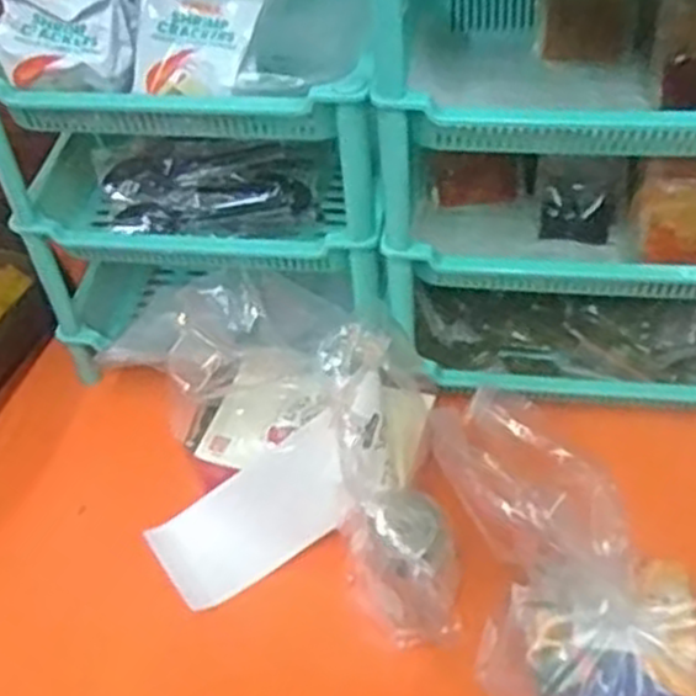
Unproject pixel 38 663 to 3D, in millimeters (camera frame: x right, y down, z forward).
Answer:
(-230, 233, 716)

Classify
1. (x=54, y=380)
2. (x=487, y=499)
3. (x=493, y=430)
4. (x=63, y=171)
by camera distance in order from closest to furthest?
(x=487, y=499) → (x=493, y=430) → (x=63, y=171) → (x=54, y=380)

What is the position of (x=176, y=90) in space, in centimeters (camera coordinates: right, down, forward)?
(-12.1, -18.2, 64.6)

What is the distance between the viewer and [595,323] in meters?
0.836

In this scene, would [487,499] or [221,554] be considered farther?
[221,554]

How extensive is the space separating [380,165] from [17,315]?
43.7 cm

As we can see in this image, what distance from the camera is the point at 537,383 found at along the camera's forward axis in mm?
799

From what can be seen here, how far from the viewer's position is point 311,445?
73.6 centimetres

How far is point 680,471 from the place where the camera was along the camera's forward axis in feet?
2.717

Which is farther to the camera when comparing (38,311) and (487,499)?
(38,311)

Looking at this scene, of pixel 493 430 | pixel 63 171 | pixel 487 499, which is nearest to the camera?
pixel 487 499

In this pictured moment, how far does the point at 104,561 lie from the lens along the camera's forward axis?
78.2 centimetres

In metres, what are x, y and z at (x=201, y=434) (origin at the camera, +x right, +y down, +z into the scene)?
(-0.121, 0.070, 0.776)

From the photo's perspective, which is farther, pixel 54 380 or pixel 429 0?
pixel 54 380

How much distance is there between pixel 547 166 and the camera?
76.7 cm

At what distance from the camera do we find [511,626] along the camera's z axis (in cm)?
65.0

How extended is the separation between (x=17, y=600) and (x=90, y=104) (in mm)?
394

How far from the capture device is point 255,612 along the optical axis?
0.730 metres

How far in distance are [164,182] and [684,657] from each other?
1.762 feet

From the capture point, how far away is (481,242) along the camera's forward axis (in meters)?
0.824

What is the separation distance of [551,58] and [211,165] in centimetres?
29.7

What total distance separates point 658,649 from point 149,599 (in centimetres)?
37.1

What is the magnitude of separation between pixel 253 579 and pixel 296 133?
34.7 centimetres
